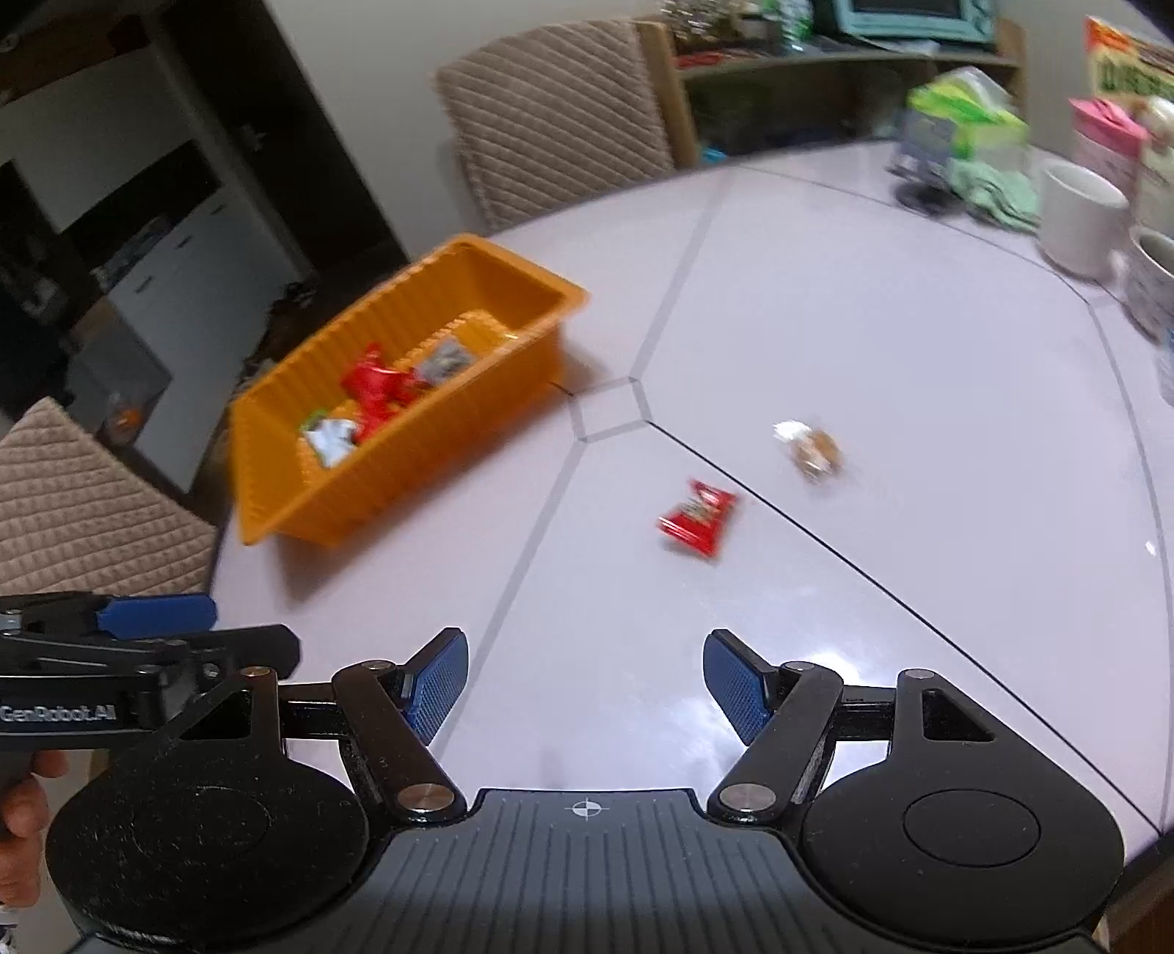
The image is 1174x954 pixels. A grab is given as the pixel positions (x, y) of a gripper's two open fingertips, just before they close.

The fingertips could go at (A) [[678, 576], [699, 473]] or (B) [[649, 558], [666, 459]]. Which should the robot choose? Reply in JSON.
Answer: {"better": "A", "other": "slips"}

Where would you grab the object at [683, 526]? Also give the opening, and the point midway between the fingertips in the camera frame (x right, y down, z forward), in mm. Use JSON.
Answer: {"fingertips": [[662, 509], [745, 542]], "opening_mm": 51, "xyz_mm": [62, 10, 287]}

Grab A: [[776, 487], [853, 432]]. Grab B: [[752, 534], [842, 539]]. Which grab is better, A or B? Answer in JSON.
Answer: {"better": "A", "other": "misses"}

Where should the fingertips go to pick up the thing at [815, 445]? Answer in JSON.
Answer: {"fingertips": [[774, 455], [855, 461]]}

